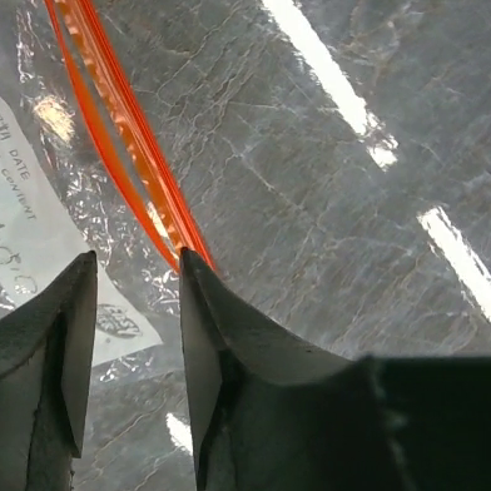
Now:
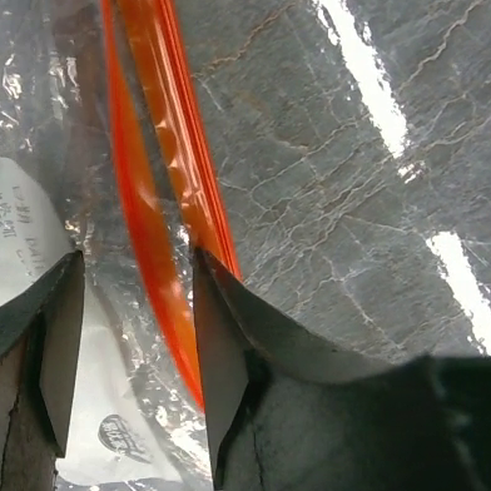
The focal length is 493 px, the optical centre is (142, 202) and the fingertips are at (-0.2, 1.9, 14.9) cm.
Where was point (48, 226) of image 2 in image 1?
[22, 136]
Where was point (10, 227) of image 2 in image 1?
out of view
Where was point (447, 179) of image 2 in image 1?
[295, 62]
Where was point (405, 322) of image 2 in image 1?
[299, 185]
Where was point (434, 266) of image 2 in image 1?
[306, 133]
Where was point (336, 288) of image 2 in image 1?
[239, 163]
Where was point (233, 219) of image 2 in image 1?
[149, 117]
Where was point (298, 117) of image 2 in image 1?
[177, 30]
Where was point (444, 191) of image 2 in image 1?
[295, 71]
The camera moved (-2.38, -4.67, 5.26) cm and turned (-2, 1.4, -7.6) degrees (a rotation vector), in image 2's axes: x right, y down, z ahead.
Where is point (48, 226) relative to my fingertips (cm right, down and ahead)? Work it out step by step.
Same point in image 1: (22, 136)
Lens distortion: small
Corrected for the turn = (22, 136) rotated by (2, -1.4, 7.6) degrees = (20, 102)
Disparity in y = 102 − 226 = -124 px
Pixels from centre = 102 − 202 = -100 px
Depth = (focal length × move down − pixels from centre × move ahead) / disparity = (493 × (-4.67) − (-100) × 5.26) / (-124) = (-2302.31 − (-526)) / (-124) = -1776.31 / (-124) = 14.3 cm
Right of the camera = (x − centre x) × depth / focal length = (48 − 142) × 14.3 / 493 = -2.7 cm
Down from the camera = (y − centre y) × depth / focal length = (226 − 202) × 14.3 / 493 = 0.7 cm
From the fingertips = (right, down, depth) − fingertips = (-2.7, 0.7, 14.3) − (-0.2, 1.9, 14.9) = (-2.5, -1.2, -0.6) cm
Between the fingers? maybe
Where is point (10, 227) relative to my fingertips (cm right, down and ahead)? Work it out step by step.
Same point in image 1: out of view, so can't triangulate
Estimated depth ≈ 15.0 cm
Right of the camera = (x − centre x) × depth / focal length = (10 − 142) × 15.0 / 493 = -4.0 cm
Down from the camera = (y − centre y) × depth / focal length = (227 − 202) × 15.0 / 493 = 0.8 cm
From the fingertips = (right, down, depth) − fingertips = (-4.0, 0.8, 15.0) − (-0.2, 1.9, 14.9) = (-3.8, -1.1, 0.1) cm
Between the fingers? maybe
